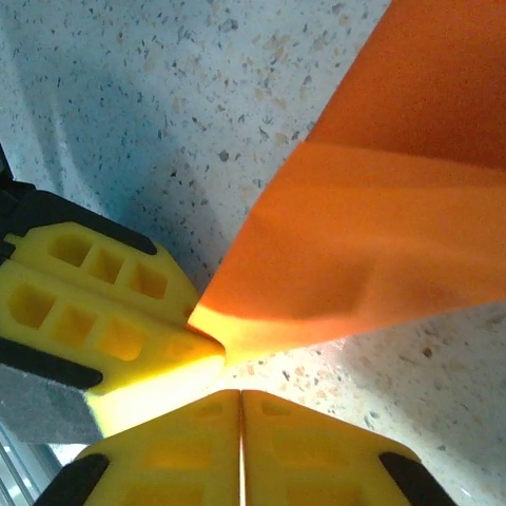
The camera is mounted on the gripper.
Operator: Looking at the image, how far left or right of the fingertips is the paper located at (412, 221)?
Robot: Right 1.4 in
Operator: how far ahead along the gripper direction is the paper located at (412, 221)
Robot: 0.5 in
